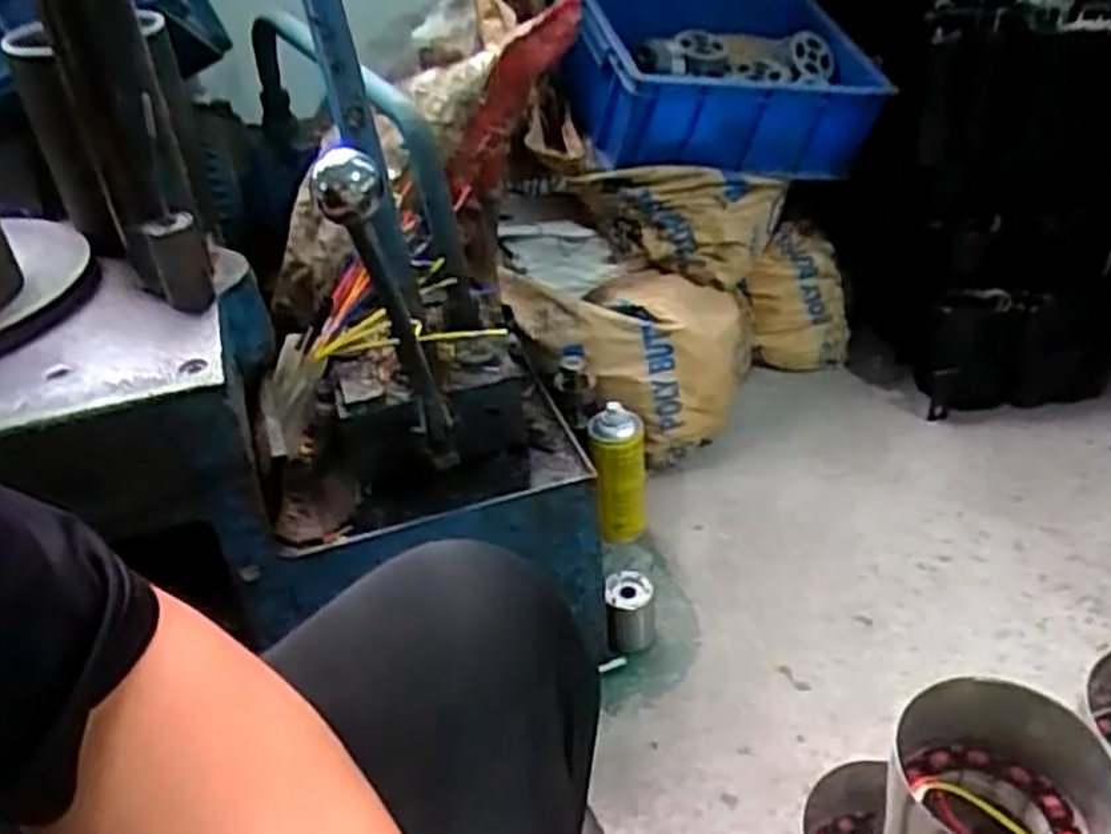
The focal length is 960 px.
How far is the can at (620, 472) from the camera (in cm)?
112.3
